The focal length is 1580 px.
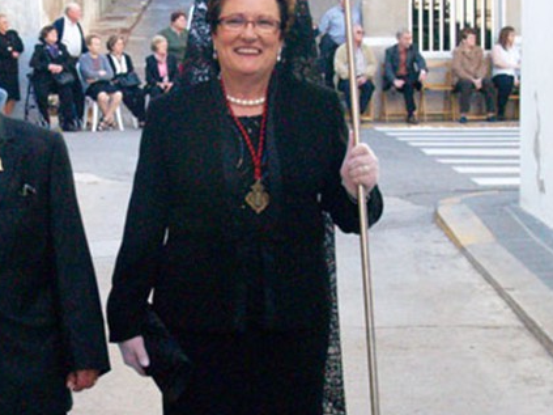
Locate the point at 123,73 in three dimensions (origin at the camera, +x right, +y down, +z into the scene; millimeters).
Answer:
(-2110, -1842, 21866)

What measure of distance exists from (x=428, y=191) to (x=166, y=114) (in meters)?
10.7

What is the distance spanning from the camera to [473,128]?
22.7 meters

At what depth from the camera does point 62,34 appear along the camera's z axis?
21.6 meters

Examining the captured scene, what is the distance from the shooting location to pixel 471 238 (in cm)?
1178

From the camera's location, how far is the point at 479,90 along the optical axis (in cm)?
2402

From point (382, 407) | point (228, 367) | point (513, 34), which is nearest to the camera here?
point (228, 367)

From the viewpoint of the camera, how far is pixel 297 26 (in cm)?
435

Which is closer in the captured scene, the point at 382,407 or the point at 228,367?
the point at 228,367

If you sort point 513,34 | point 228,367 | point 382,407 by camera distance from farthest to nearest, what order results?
point 513,34 > point 382,407 > point 228,367

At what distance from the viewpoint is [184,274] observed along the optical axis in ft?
13.7

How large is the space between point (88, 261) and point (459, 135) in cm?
1744

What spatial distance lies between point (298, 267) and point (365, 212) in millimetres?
228

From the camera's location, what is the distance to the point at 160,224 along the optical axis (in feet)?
13.8

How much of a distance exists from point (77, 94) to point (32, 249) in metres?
17.5

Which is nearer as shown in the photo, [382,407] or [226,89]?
[226,89]

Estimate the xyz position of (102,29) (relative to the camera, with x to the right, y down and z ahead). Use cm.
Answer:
(-372, -381, 3395)

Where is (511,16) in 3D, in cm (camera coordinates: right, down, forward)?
(349, -284, 2429)

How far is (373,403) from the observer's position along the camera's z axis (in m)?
4.15

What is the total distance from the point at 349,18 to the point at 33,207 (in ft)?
3.38

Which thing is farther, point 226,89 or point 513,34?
point 513,34

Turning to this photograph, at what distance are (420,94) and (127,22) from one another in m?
13.5

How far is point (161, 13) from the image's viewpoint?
1581 inches
